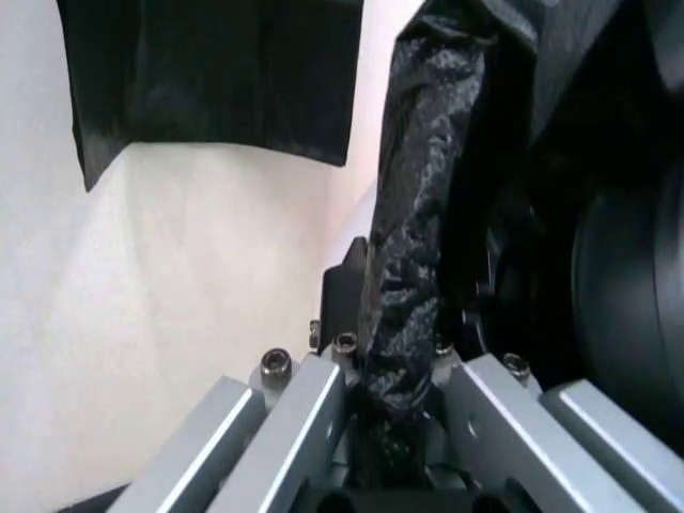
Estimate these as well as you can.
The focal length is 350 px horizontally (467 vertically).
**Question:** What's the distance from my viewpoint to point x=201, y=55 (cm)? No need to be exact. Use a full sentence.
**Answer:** Relative to the camera, point x=201, y=55 sits at a depth of 32 cm.

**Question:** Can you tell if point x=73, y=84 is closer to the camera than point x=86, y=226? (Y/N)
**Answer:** Y

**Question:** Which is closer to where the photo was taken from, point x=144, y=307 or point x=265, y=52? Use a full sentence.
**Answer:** Measured from the camera, the closer of point x=144, y=307 and point x=265, y=52 is point x=265, y=52.

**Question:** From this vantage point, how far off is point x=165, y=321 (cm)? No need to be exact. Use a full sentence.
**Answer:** The range from the camera to point x=165, y=321 is 42 cm.

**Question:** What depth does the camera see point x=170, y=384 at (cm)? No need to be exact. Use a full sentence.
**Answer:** In this image, the depth of point x=170, y=384 is roughly 45 cm.

